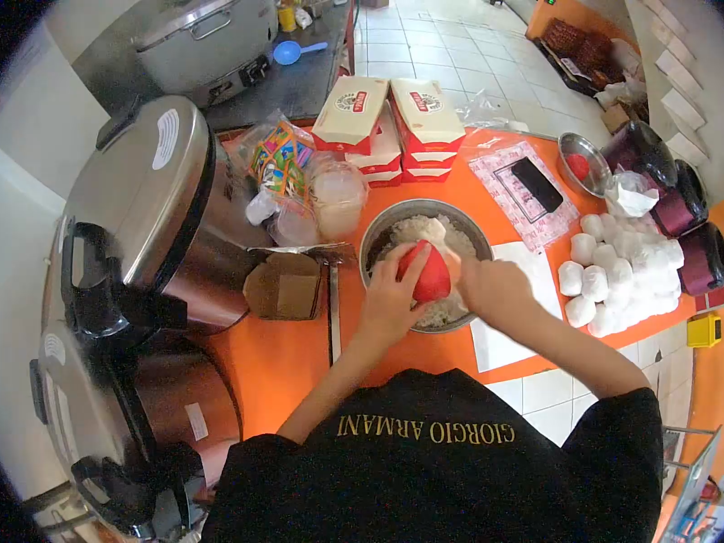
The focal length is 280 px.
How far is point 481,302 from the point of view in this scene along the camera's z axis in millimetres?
298

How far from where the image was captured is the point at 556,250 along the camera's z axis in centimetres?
57.2

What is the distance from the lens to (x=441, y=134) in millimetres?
450

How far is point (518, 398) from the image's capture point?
4.182 feet

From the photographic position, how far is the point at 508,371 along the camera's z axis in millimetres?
525

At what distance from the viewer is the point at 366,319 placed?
0.360m

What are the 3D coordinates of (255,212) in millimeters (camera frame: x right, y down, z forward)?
(-184, -100, 445)

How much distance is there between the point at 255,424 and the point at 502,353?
26.00 inches

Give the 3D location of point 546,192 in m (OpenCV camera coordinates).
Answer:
(0.514, -0.226, 0.630)

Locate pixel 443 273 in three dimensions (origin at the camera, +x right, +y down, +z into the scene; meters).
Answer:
(0.108, 0.003, 0.362)

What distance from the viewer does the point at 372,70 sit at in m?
2.031

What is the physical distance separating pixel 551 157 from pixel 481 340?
61.0cm

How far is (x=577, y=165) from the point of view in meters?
0.621

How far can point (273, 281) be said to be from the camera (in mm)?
568
